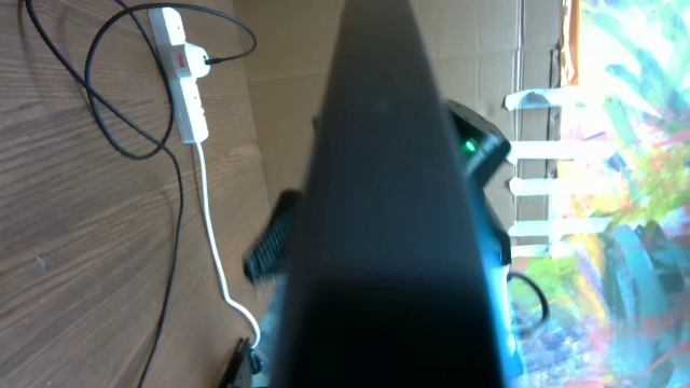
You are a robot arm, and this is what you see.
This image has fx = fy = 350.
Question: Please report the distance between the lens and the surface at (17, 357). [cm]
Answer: 27.8

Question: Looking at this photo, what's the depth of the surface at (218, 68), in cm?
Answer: 76.0

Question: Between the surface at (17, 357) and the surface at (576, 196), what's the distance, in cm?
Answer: 124.9

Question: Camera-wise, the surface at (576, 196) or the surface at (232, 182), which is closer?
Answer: surface at (232, 182)

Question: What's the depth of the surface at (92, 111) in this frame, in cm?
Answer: 38.1

